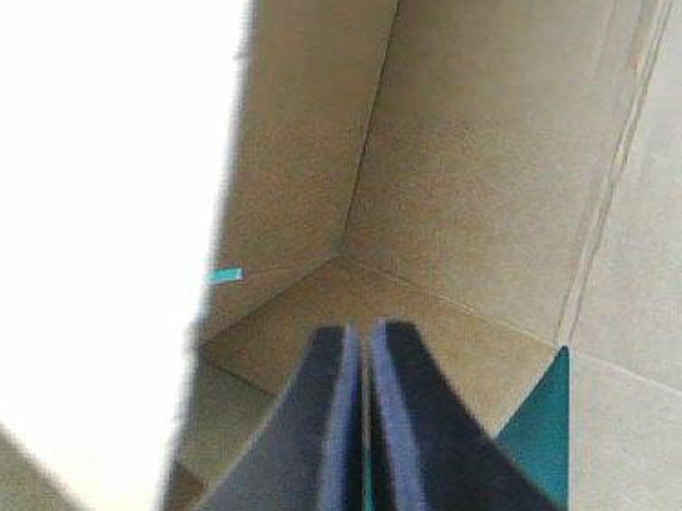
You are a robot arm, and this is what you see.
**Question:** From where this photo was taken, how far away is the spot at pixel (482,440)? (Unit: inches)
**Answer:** 3.5 in

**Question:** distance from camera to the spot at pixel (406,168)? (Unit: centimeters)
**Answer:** 33.8 cm

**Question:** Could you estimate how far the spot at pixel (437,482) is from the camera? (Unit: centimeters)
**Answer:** 8.2 cm

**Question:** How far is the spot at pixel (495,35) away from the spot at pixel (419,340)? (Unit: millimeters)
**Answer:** 221 mm

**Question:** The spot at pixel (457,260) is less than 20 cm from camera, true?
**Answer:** No

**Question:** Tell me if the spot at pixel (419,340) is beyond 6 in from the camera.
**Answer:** No

